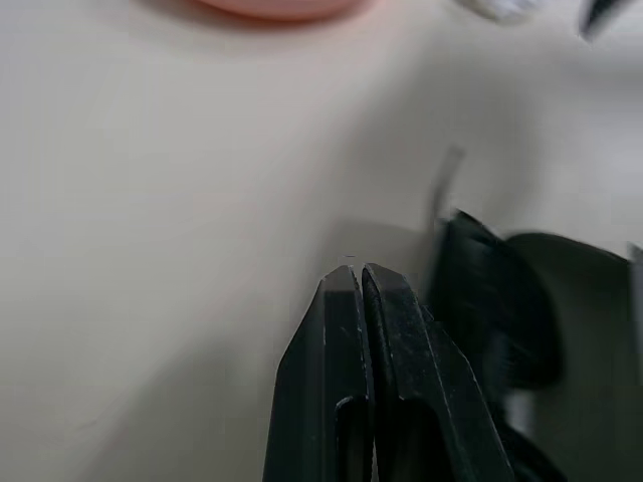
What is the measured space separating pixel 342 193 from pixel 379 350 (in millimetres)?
120

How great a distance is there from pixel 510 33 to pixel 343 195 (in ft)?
0.641

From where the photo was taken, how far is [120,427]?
4.55 inches

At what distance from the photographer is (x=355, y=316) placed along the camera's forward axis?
0.071m

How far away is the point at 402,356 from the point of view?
62 mm

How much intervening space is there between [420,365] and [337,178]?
131 mm

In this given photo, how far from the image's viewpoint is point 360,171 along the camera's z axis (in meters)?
0.186

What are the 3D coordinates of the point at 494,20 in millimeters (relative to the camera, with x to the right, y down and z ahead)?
(121, -160, 276)

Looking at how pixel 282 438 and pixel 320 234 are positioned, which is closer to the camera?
pixel 282 438

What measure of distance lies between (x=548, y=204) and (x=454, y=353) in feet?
0.501

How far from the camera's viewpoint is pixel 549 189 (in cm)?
19.4

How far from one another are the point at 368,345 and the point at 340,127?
15.5 cm

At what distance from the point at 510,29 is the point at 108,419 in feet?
1.055

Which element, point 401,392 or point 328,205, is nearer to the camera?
point 401,392

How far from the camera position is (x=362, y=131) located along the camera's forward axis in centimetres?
20.1

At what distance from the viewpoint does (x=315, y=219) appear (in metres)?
0.169

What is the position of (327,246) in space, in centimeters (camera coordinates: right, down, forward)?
(0.1, 0.1, 16.2)

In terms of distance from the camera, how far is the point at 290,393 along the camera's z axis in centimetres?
6.2

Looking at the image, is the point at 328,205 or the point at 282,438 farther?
the point at 328,205

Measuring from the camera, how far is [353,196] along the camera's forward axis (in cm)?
17.7

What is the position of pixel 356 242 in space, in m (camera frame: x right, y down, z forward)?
(0.013, -0.001, 0.164)
